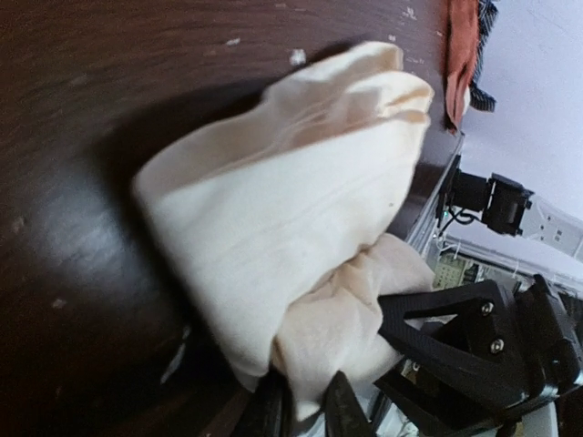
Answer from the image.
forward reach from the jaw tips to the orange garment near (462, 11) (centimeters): 25
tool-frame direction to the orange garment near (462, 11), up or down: up
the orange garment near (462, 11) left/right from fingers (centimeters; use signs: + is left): -16
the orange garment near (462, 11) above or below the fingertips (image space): above
